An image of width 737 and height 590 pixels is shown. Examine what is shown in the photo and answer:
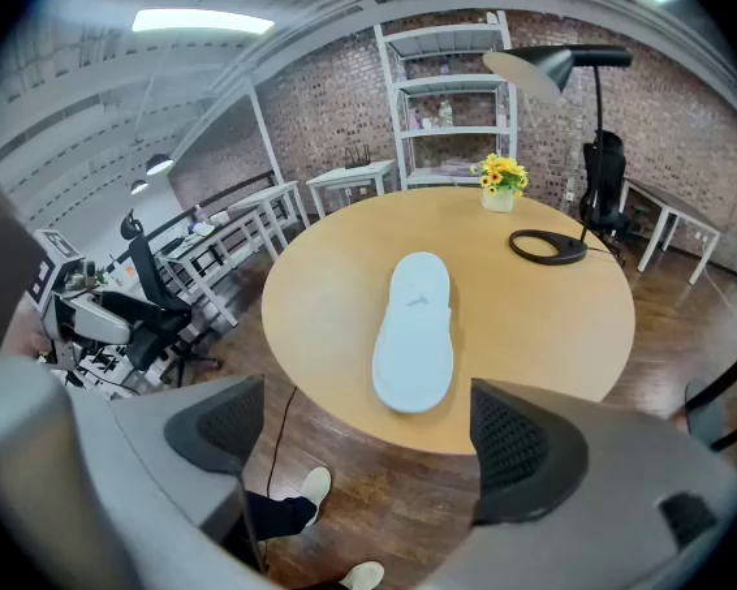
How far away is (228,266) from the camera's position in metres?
2.405

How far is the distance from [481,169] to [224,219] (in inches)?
71.48

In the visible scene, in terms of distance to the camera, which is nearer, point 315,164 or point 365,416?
point 365,416

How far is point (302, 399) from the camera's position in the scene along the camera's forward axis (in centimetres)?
98.8

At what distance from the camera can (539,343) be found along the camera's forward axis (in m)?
0.230

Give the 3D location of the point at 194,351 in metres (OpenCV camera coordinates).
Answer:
(-1.569, 0.522, 1.412)

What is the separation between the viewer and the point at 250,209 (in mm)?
1518

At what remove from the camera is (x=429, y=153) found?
1.883 m

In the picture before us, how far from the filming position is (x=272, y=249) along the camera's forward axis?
1.801 meters

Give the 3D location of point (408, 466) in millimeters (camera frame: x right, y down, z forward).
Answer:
(163, 729, 673)

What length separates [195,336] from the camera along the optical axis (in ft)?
5.042

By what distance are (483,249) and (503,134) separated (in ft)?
7.054

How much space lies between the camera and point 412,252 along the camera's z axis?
46.8cm

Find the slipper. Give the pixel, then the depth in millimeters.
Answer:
(416, 330), 272 millimeters

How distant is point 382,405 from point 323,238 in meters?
0.546

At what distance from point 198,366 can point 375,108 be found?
3.122 metres

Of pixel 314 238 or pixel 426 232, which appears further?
pixel 314 238

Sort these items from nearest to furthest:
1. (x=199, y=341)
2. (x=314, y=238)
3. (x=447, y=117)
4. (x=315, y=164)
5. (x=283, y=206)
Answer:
(x=314, y=238) < (x=447, y=117) < (x=199, y=341) < (x=315, y=164) < (x=283, y=206)
